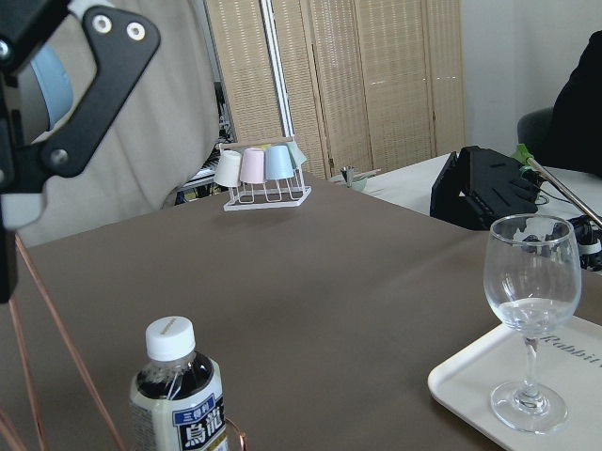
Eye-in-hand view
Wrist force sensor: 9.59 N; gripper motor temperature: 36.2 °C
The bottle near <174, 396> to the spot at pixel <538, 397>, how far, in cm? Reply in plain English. The spot at pixel <538, 397> lies at a distance from the bottle near <174, 396> of about 35 centimetres.
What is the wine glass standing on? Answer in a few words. A white tray
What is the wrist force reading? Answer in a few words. 9.59 N
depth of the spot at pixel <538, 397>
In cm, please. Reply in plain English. The camera is separated from the spot at pixel <538, 397> by 43 centimetres.
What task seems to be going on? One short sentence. The robot seems to be getting ready to pour a drink from the bottle into the glass.
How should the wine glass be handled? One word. Gently
